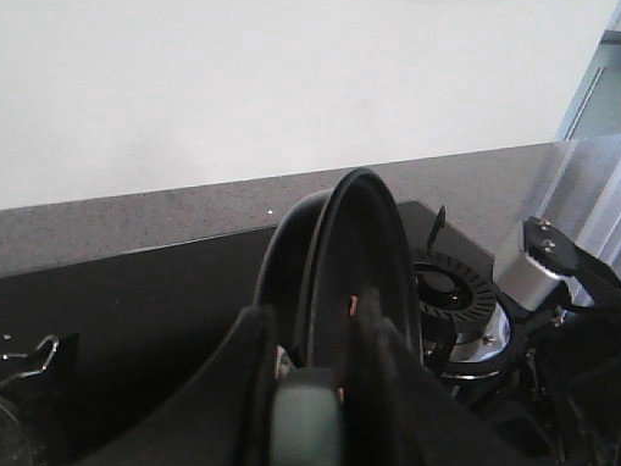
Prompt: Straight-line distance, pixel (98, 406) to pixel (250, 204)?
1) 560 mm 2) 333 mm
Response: 2

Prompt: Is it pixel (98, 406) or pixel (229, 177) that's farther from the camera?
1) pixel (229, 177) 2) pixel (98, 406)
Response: 1

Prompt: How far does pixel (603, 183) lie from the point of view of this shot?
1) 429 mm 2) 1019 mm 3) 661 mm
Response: 2

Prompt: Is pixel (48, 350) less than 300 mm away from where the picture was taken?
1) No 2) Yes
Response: 1

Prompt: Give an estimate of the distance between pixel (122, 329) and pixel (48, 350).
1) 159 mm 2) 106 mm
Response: 2

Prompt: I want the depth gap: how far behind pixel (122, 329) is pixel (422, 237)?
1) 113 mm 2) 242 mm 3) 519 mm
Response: 2

